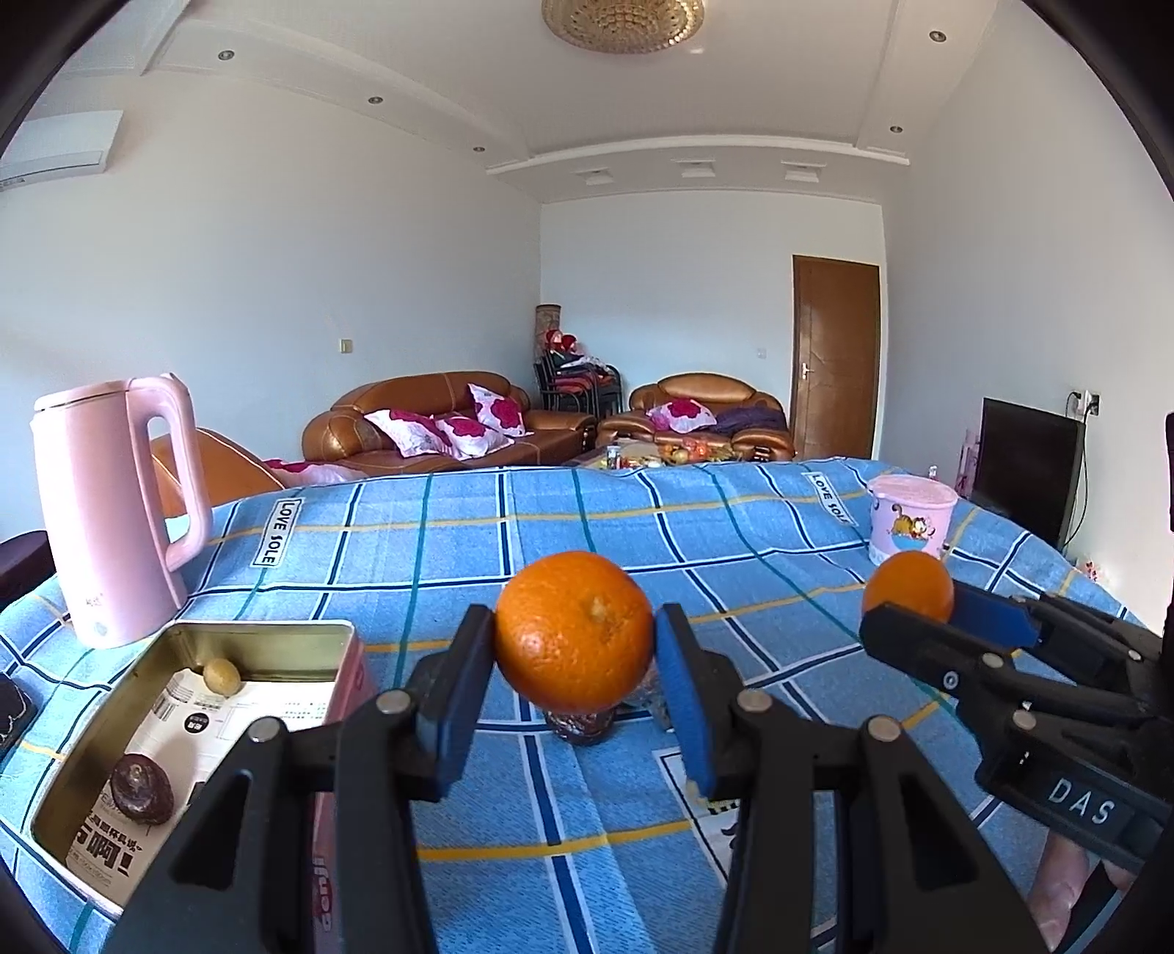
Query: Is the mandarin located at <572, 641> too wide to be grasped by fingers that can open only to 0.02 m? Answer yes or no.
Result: yes
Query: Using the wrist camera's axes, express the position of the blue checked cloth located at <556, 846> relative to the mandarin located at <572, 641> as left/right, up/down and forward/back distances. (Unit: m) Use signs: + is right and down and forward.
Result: [-0.007, 0.110, 0.042]
